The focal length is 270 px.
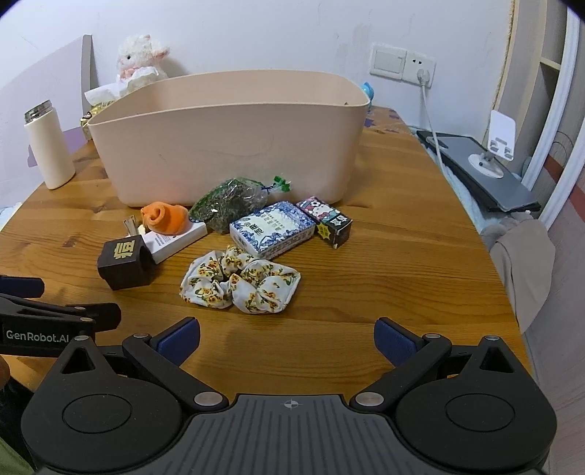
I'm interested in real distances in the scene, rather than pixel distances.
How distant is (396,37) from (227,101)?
0.48 meters

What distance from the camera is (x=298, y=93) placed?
0.36 meters

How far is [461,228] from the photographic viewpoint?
0.29m

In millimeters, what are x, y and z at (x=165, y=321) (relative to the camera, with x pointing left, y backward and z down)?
(98, -196, 52)

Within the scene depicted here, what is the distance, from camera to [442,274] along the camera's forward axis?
23.7cm

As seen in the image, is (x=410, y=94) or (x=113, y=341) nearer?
(x=113, y=341)

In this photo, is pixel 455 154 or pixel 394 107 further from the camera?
pixel 394 107

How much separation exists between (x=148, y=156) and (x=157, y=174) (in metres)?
0.02

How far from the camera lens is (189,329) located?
11.6 cm

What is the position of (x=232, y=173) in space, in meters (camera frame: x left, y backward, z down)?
(0.055, -0.247, -0.078)

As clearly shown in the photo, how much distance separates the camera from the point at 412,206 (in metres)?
0.31

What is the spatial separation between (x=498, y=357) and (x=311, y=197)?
22.7 centimetres

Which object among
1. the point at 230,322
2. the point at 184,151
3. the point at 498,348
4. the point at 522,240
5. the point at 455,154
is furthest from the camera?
the point at 455,154

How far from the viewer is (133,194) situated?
265 millimetres

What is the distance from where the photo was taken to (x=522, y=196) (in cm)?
44.8

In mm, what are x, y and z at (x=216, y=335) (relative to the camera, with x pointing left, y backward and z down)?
(55, -192, 59)

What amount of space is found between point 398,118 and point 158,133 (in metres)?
0.57

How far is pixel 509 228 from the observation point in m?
0.40

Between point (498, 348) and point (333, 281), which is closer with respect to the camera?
point (498, 348)

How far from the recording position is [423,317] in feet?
0.68

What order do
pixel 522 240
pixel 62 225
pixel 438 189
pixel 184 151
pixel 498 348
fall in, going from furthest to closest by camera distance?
pixel 522 240 → pixel 438 189 → pixel 62 225 → pixel 184 151 → pixel 498 348

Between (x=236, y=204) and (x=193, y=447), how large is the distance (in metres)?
0.22

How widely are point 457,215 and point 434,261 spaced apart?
0.11 m
